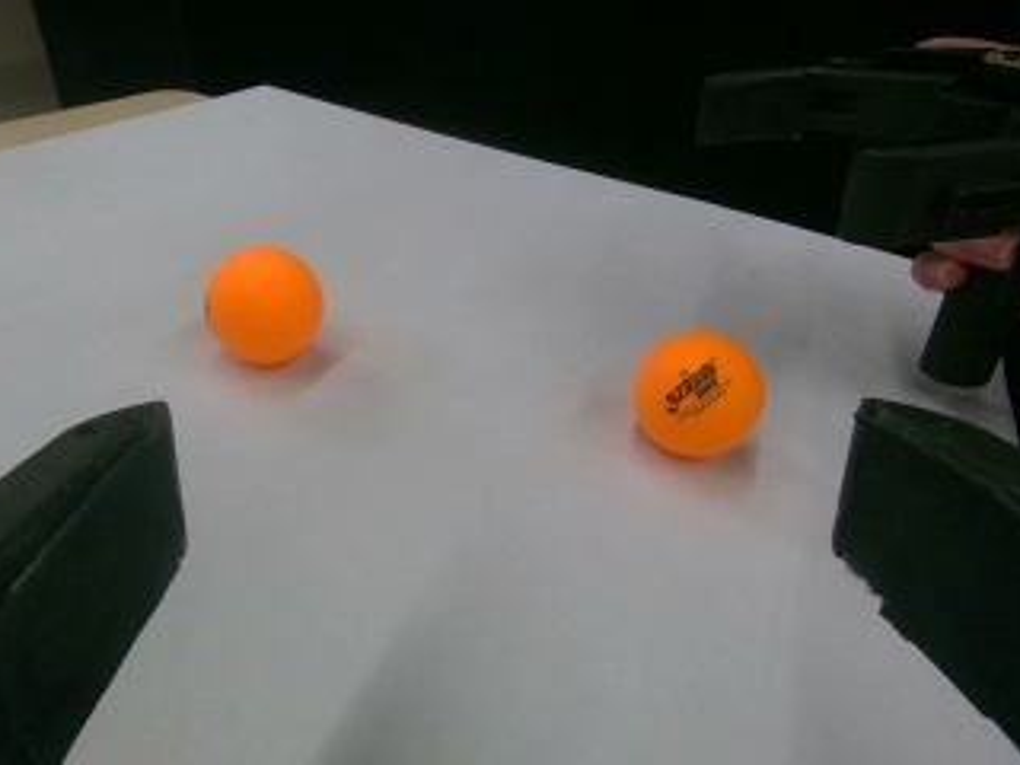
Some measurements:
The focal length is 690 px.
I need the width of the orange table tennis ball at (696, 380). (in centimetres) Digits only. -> 3.7
